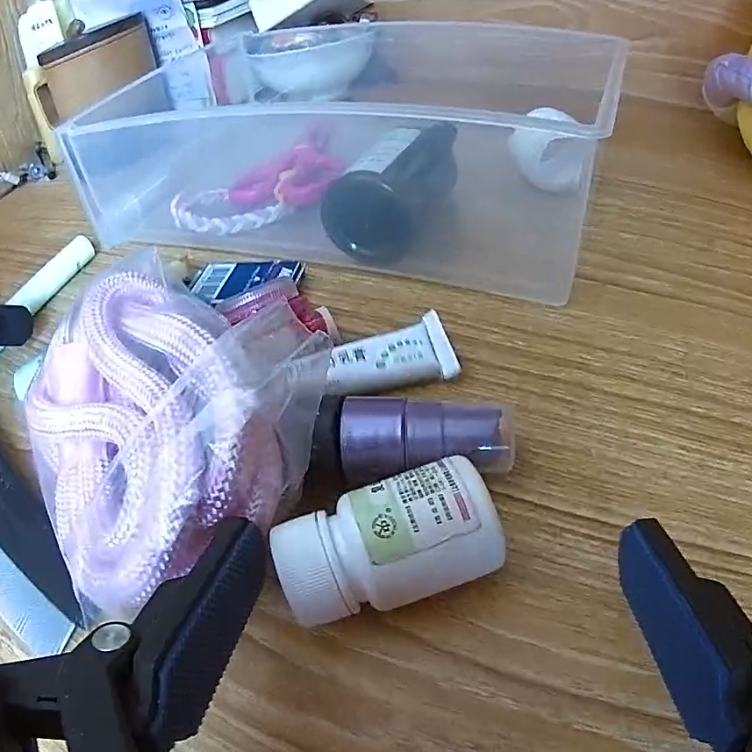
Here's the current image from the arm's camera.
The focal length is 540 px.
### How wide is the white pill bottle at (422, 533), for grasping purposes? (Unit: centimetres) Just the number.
2.7

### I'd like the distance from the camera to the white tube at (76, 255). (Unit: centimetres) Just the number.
23.8

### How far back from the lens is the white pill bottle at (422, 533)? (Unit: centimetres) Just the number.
11.1

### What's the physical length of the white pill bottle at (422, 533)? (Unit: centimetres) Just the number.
4.9

